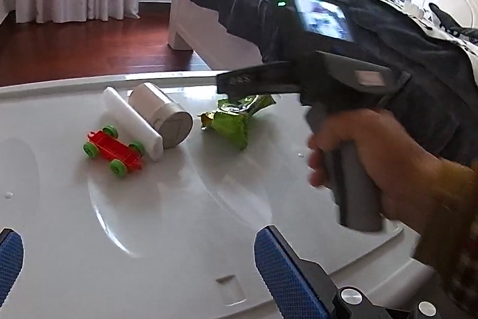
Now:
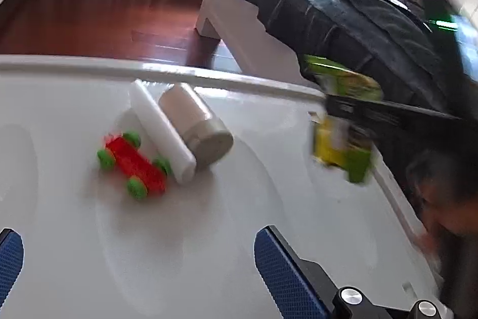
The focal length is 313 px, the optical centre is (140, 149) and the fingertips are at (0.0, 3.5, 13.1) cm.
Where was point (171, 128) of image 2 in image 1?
[140, 117]
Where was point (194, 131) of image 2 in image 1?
[157, 115]
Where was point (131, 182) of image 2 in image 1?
[113, 164]
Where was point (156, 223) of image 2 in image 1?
[137, 191]
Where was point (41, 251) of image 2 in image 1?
[45, 234]
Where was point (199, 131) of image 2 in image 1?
[161, 115]
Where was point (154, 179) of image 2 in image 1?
[132, 159]
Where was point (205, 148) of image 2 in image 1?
[168, 127]
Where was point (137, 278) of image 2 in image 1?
[126, 234]
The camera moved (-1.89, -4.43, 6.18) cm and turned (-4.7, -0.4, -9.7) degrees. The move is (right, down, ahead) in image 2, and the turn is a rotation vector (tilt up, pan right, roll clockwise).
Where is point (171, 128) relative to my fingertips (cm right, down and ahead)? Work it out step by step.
Match in image 1: (140, 117)
Lens distortion: small
Corrected for the turn = (140, 117) rotated by (4.7, 0.4, 9.7) degrees = (150, 92)
Parallax in y = 92 - 128 = -36 px
Pixels from centre = 92 - 149 = -57 px
Depth = (focal length * move down - pixels from centre * move ahead) / parallax = (313 * (-4.43) - (-57) * 6.18) / (-36) = (-1386.59 - (-352.26)) / (-36) = -1034.33 / (-36) = 28.7 cm
Right of the camera = (x - centre x) * depth / focal length = (171 - 140) * 28.7 / 313 = 2.8 cm
Down from the camera = (y - centre y) * depth / focal length = (128 - 149) * 28.7 / 313 = -1.9 cm
From the fingertips = (right, down, depth) - fingertips = (2.8, -1.9, 28.7) - (0.0, 3.5, 13.1) = (2.8, -5.4, 15.6) cm
Is that point where the fingertips would close? no
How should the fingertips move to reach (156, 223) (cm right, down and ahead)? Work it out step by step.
Match in image 1: (137, 191)
Lens distortion: small
Corrected for the turn = (137, 191) rotated by (4.7, 0.4, 9.7) degrees = (134, 164)
Parallax in y = 164 - 223 = -59 px
Pixels from centre = 164 - 149 = 15 px
Depth = (focal length * move down - pixels from centre * move ahead) / parallax = (313 * (-4.43) - 15 * 6.18) / (-59) = (-1386.59 - 92.7) / (-59) = -1479.29 / (-59) = 25.1 cm
Right of the camera = (x - centre x) * depth / focal length = (156 - 140) * 25.1 / 313 = 1.3 cm
Down from the camera = (y - centre y) * depth / focal length = (223 - 149) * 25.1 / 313 = 5.9 cm
From the fingertips = (right, down, depth) - fingertips = (1.3, 5.9, 25.1) - (0.0, 3.5, 13.1) = (1.3, 2.4, 12.0) cm
Is that point where the fingertips would close? no
